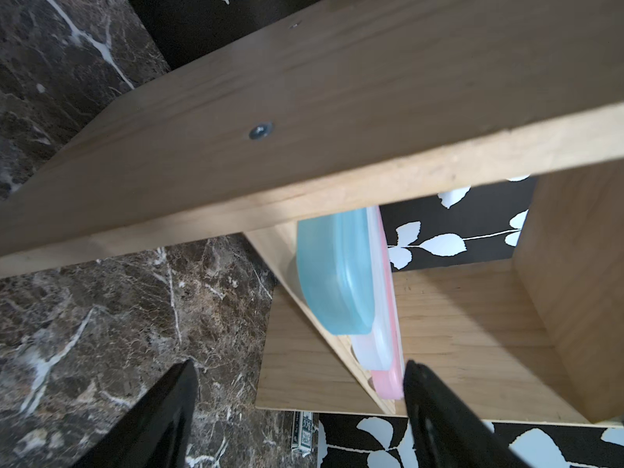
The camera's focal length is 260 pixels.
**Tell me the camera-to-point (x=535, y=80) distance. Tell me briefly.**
Point (x=535, y=80) sits about 6.4 cm away.

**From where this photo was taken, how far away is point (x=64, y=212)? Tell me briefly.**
Its depth is about 12.3 cm.

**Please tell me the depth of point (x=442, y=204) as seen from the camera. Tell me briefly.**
About 53.9 cm from the camera.

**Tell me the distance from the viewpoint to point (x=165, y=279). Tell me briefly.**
Around 29.1 cm.

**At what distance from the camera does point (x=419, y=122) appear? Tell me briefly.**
I'd say 7.0 cm.

